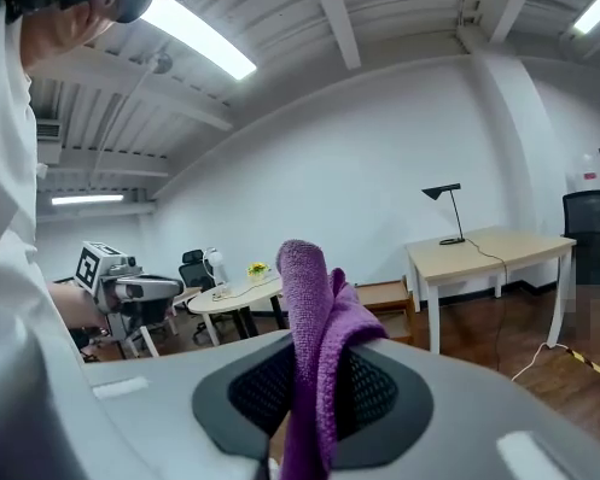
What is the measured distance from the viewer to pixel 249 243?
7.584ft

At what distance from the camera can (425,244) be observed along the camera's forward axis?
4.137ft

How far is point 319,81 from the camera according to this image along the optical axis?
148.6 cm

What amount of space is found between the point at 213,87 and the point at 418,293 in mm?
3026

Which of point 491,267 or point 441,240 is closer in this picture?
point 491,267

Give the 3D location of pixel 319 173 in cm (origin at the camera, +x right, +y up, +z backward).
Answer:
(18.6, 67.6, -176.4)

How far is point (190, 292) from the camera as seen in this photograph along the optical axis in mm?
1704

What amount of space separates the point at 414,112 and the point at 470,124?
522 millimetres

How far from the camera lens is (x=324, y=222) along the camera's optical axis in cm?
182.0

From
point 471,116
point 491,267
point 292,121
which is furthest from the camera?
point 292,121

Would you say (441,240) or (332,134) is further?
(332,134)

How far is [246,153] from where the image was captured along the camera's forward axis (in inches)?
84.00

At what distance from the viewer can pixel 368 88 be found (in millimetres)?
1391

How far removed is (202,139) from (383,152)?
2.422m

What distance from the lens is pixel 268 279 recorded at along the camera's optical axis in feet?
4.810

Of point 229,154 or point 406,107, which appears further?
point 229,154

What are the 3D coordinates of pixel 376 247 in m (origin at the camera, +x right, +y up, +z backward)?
(0.715, -0.074, -1.617)

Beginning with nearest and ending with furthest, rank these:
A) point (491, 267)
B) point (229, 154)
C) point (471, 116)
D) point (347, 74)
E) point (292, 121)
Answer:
point (491, 267), point (471, 116), point (347, 74), point (292, 121), point (229, 154)

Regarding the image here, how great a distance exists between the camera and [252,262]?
234.1cm

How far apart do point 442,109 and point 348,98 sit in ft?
2.960

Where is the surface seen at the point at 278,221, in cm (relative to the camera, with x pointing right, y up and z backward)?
(-24.8, 21.2, -206.4)

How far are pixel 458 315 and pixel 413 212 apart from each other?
3.388 ft

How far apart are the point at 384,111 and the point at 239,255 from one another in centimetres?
236.3
